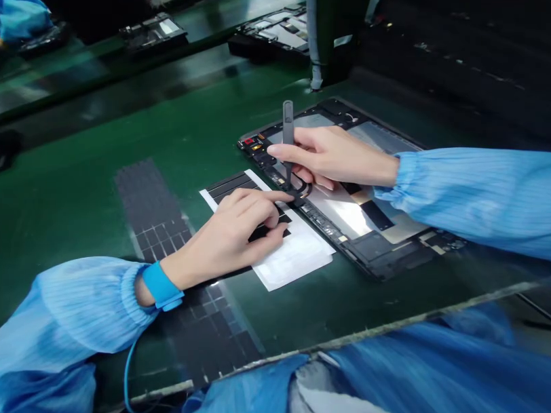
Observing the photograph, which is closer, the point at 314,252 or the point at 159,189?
the point at 314,252

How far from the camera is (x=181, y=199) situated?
25.5 cm

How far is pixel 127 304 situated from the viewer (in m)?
0.158

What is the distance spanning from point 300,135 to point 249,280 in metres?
0.190

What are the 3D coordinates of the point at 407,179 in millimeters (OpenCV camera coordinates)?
(94, -27, 169)

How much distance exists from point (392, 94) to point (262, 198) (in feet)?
0.826

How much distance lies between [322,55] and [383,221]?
0.283m

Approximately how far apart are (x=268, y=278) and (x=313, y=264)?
0.044 metres

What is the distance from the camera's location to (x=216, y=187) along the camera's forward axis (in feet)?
0.792

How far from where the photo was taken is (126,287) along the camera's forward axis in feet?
0.540

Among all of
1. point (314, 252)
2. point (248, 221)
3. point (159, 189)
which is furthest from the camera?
point (159, 189)

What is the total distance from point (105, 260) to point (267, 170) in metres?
0.213

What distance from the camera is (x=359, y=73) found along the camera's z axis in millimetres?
289

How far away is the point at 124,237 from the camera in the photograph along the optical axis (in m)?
0.235

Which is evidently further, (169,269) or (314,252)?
(314,252)

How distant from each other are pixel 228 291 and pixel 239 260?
0.177 ft

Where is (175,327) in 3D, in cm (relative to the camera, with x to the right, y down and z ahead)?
(-9.4, 14.8, 19.5)

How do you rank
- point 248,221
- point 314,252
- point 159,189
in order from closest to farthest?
point 248,221
point 314,252
point 159,189

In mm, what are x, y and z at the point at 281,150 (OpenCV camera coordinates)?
(5, -70, 197)

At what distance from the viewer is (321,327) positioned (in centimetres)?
19.0

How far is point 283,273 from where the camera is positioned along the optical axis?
0.203 metres

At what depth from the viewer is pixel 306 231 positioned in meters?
0.222

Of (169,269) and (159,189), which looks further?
(159,189)
